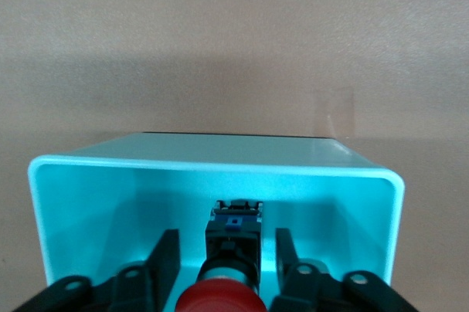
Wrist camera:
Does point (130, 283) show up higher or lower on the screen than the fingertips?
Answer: lower
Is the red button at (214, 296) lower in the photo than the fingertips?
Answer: yes
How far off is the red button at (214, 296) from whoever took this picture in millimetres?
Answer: 112
